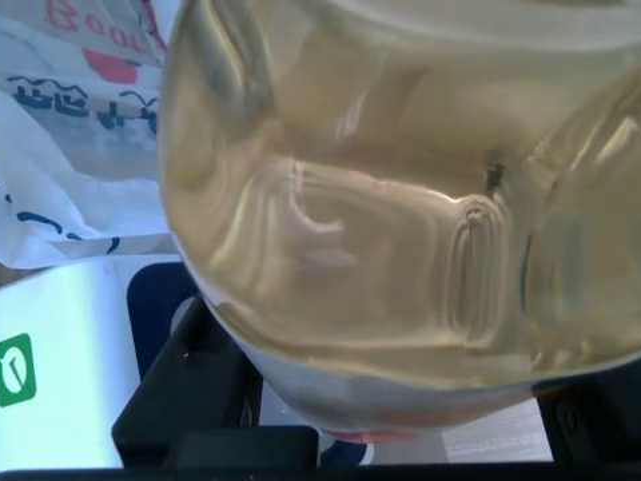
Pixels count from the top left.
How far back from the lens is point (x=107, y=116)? Maybe 20.5cm.
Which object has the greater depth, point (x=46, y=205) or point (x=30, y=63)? Point (x=30, y=63) is farther.
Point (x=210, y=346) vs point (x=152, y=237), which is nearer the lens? point (x=210, y=346)
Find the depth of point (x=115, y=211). It's about 13.5cm away.
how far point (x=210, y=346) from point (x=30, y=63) Best guess: 16.8cm.
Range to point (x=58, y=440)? Maybe 11.7cm.
